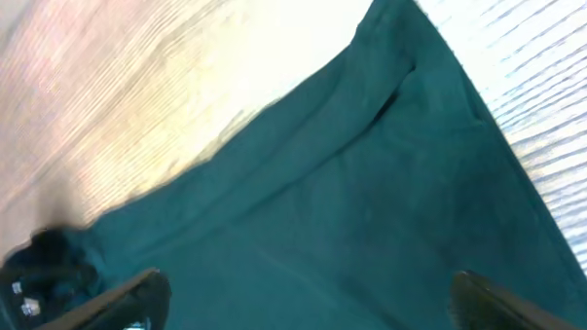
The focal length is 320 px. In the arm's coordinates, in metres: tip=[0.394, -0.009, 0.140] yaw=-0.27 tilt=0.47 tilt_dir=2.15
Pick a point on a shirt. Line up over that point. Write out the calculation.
Shirt: at (370, 191)
Going straight down, the gripper lands at: (381, 194)
Error right in the picture ≈ -0.008 m
Error up in the picture ≈ 0.002 m
Picture right, in the arm's axes = (cos(yaw), sin(yaw)) = (cos(-0.27), sin(-0.27)) = (0.964, -0.267)
Picture up, in the arm's axes = (-sin(yaw), cos(yaw)) = (0.267, 0.964)
Move = error right × picture right + error up × picture up = -0.008 × (0.964, -0.267) + 0.002 × (0.267, 0.964) = (-0.007, 0.004) m
Target = tip + move = (0.394, -0.009) + (-0.007, 0.004) = (0.387, -0.005) m
Distance to move = √((-0.007)² + 0.004²) = 0.008 m
Lined up before moving (within 0.02 m)? 0.008 < 0.02, so yes
